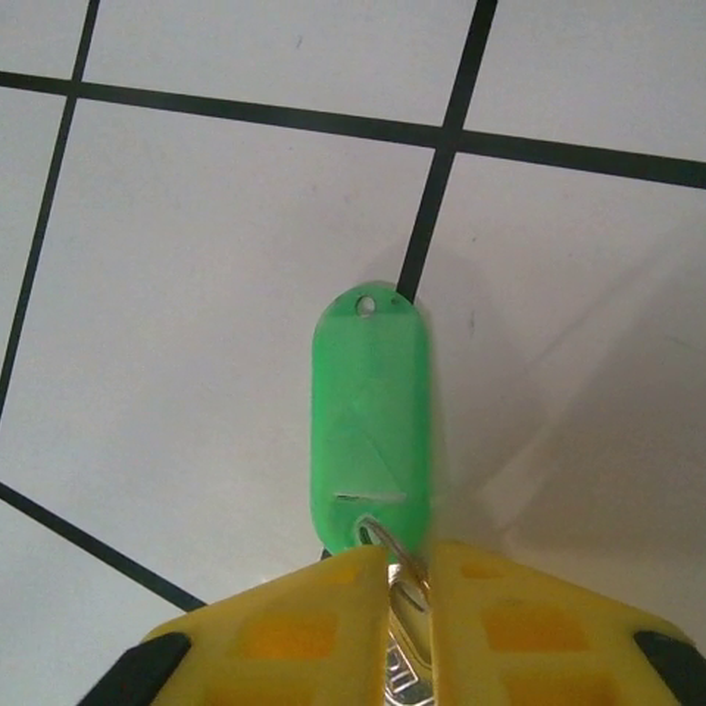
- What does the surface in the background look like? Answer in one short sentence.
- It is a pale tiled surface with dark lines between the tiles.
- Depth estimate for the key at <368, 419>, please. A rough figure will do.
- It's 10 cm away.
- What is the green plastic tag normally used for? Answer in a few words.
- Labelling and identifying keys
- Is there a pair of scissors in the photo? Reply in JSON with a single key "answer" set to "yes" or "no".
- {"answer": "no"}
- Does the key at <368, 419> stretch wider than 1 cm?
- Yes.
